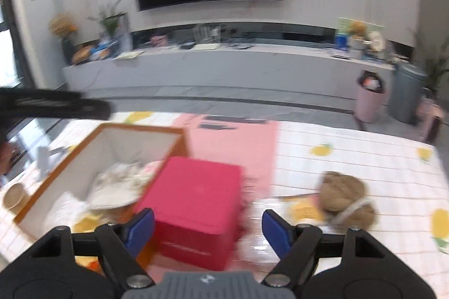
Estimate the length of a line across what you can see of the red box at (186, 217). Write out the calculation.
Physical size ≈ 16.1 cm
Edge pixels: (180, 261), (196, 159)
Size in the image = sqrt((196 - 180)^2 + (261 - 159)^2) = 103 px
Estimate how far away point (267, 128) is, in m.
0.605
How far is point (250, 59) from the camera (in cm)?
158.5
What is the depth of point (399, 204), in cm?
36.7
